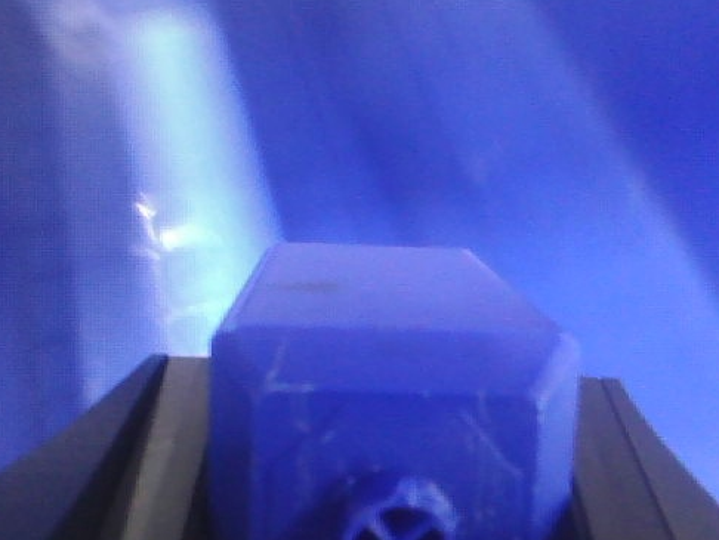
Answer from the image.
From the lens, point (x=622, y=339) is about 31.8 centimeters away.
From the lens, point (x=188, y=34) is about 40.7 centimeters away.
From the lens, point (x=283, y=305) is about 9.3 centimeters away.
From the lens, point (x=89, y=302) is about 32.6 centimeters away.
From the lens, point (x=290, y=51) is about 40.2 centimeters away.
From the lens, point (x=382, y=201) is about 35.2 centimeters away.
